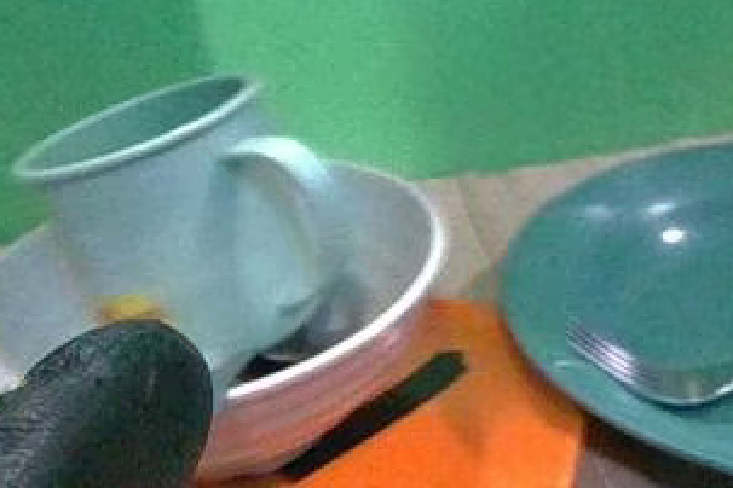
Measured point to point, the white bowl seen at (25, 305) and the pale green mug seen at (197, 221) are 77 mm apart.
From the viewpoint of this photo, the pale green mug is 298 mm away.
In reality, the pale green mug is 85 mm wide.
